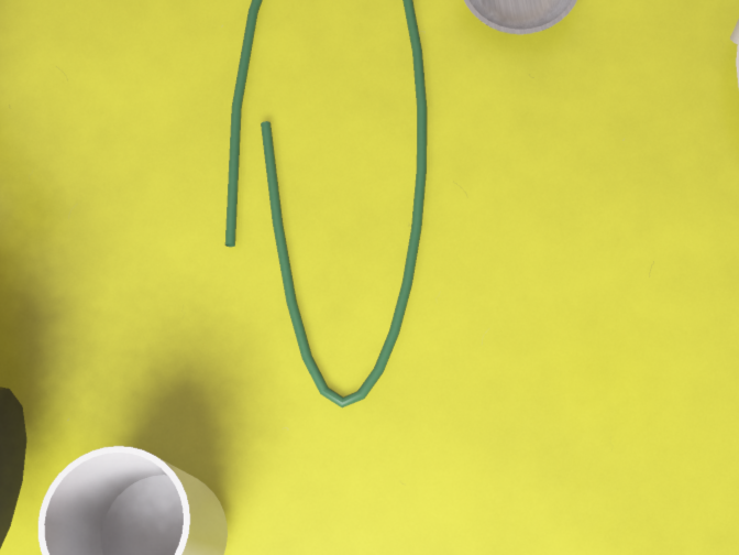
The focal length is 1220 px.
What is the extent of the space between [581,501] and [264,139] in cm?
29.4

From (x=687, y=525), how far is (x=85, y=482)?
33.8cm

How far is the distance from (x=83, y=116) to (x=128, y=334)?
0.148 metres

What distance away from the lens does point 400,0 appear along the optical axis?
79.7 cm

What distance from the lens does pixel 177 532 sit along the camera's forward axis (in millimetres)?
711

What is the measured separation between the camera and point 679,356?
0.724 m

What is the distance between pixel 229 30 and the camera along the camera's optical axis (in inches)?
31.45

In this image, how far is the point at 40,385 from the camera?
2.440ft

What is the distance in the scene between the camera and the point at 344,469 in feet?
2.358

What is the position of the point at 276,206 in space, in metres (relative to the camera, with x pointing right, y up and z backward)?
(-0.057, 0.044, -0.758)

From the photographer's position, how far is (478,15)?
0.767 metres

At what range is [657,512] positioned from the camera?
70.1 centimetres

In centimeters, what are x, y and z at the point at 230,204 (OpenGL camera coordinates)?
(-8.6, 4.5, -76.0)

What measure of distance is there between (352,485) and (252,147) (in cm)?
22.2

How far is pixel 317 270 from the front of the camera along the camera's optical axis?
0.752 meters

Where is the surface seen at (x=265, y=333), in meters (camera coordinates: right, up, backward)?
(-0.063, -0.034, -0.744)
